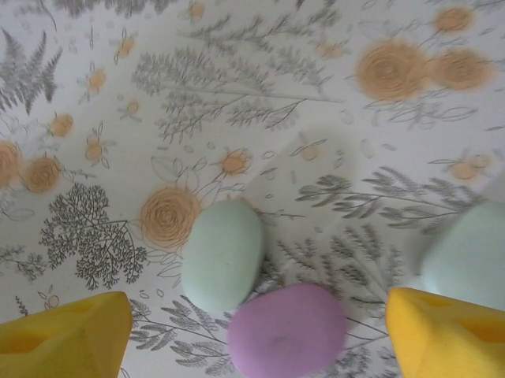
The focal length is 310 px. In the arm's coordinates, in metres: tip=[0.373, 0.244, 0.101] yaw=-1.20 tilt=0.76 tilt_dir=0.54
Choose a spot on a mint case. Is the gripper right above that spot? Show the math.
Mint case: at (222, 253)
Spot straight below the gripper: (277, 298)
Offset right in the image: about -0.028 m
Offset up in the image: about 0.023 m
Image right, in the arm's axes = (cos(yaw), sin(yaw)) = (cos(-1.20), sin(-1.20)) = (0.362, -0.932)
Image up, in the arm's axes = (-sin(yaw), cos(yaw)) = (0.932, 0.362)
Move = offset right * image right + offset up * image up = -0.028 * (0.362, -0.932) + 0.023 * (0.932, 0.362) = (0.011, 0.034) m
New position = tip + move = (0.373, 0.244) + (0.011, 0.034) = (0.384, 0.278) m
Distance to move = sqrt(0.011^2 + 0.034^2) = 0.036 m
Lined up (within 0.02 m)? 0.036 >= 0.02, so no
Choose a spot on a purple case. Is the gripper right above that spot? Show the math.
Purple case: at (288, 331)
Spot straight below the gripper: (277, 298)
Offset right in the image: about 0.005 m
Offset up in the image: about -0.015 m
Image right, in the arm's axes = (cos(yaw), sin(yaw)) = (cos(-1.20), sin(-1.20)) = (0.362, -0.932)
Image up, in the arm's axes = (-sin(yaw), cos(yaw)) = (0.932, 0.362)
Move = offset right * image right + offset up * image up = 0.005 * (0.362, -0.932) + (-0.015) * (0.932, 0.362) = (-0.012, -0.010) m
New position = tip + move = (0.373, 0.244) + (-0.012, -0.010) = (0.361, 0.234) m
Distance to move = sqrt((-0.012)^2 + (-0.010)^2) = 0.016 m
Lined up (within 0.02 m)? 0.016 < 0.02, so yes
